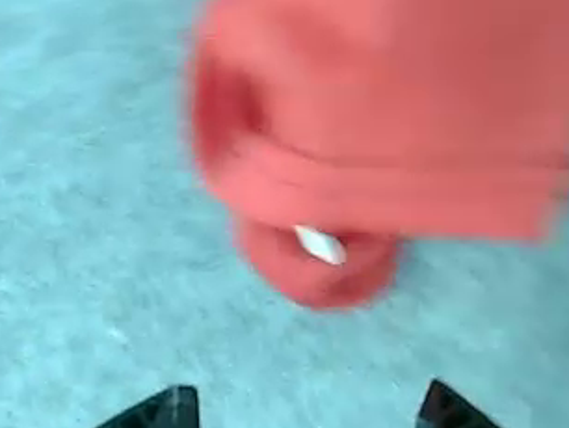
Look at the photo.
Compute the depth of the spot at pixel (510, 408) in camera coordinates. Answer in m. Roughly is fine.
Around 0.24 meters
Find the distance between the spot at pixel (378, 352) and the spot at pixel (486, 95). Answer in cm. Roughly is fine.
Around 10 centimeters
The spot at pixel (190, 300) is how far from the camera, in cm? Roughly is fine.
Around 24 centimeters
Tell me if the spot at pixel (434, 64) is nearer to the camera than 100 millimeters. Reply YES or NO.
NO
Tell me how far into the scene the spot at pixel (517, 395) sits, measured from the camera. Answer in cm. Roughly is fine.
Around 24 centimeters
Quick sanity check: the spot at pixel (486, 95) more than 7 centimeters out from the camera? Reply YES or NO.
YES
